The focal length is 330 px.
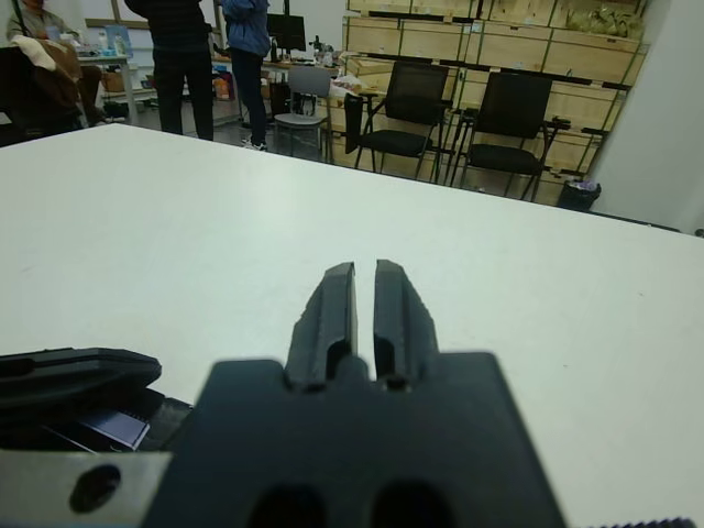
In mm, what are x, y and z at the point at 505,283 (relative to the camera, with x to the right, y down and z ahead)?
(151, 1, 346)

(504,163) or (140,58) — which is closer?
(504,163)

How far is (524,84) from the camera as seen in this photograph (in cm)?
203.8

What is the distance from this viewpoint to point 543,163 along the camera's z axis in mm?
2121

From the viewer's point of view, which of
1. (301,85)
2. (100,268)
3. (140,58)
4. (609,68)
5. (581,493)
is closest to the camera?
(581,493)

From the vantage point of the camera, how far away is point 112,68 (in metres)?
3.136

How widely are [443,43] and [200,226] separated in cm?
267.0

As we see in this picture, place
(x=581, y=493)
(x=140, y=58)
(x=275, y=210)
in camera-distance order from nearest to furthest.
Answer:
(x=581, y=493) → (x=275, y=210) → (x=140, y=58)

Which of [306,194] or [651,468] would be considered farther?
[306,194]

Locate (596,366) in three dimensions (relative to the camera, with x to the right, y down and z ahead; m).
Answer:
(0.187, 0.068, 0.261)

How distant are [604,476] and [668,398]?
0.337ft

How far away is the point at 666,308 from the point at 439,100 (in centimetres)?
228.9

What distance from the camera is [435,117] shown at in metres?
2.222

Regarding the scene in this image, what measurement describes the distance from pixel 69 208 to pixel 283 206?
10.36 inches

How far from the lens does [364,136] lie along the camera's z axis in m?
2.131

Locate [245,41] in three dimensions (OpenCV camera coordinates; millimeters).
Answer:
(-895, -1841, 2473)

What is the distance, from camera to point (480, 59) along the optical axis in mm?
2177

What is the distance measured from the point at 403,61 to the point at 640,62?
57.67 inches

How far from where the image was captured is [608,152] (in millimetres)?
2094

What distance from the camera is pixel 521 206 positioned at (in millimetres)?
528

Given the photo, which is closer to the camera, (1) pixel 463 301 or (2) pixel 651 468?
(2) pixel 651 468

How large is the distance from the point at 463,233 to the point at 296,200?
0.794 feet

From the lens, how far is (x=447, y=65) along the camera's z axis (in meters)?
2.354
